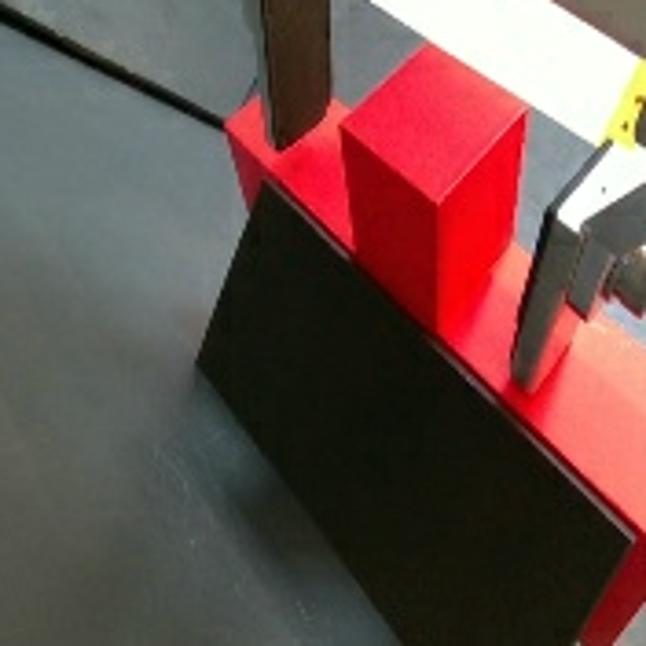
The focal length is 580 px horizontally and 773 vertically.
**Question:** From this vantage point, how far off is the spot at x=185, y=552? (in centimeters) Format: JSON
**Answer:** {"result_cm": 12.2}

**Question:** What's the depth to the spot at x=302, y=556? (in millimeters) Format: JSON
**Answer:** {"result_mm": 141}

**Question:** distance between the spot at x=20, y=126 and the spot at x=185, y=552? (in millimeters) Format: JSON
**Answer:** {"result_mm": 191}

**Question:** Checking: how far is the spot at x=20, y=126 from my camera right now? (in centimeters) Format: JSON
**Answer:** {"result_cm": 25.3}

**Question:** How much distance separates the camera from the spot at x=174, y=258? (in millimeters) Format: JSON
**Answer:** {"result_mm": 237}

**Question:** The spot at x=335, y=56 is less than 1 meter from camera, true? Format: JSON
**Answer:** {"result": true}

